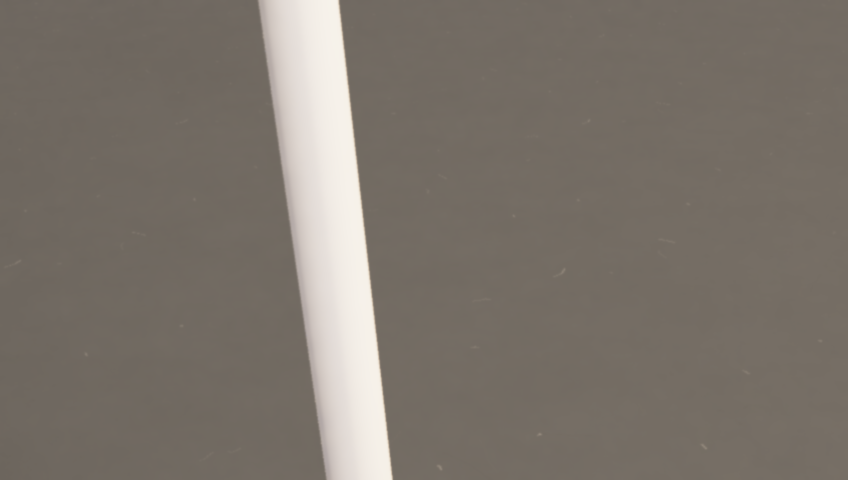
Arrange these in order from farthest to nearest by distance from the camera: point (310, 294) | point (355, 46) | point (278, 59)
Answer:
point (355, 46), point (310, 294), point (278, 59)

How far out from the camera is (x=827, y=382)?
772 millimetres

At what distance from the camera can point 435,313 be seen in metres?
0.89

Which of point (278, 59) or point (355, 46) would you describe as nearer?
point (278, 59)

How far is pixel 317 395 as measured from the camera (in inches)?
9.72

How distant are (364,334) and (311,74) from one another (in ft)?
0.16

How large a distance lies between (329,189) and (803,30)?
1508mm

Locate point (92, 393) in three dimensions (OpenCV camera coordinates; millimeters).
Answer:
(-186, 86, 797)

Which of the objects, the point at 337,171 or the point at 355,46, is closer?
the point at 337,171

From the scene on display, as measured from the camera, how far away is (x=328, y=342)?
238mm

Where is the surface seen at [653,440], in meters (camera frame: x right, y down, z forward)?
(0.116, 0.101, 0.718)

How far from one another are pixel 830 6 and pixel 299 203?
1.66 metres

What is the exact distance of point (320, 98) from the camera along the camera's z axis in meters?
0.22

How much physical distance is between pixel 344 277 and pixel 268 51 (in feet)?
0.13

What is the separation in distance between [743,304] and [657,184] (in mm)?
251

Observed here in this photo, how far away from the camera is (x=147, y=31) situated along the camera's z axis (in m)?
1.80

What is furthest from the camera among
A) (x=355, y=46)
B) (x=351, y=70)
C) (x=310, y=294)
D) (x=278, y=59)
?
(x=355, y=46)

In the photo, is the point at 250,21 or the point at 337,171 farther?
the point at 250,21

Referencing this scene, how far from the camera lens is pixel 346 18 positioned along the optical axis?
1.83 meters

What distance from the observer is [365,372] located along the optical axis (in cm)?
24.3

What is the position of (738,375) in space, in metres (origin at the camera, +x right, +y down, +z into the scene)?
(0.174, 0.075, 0.785)

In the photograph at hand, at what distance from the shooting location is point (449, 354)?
32.56 inches
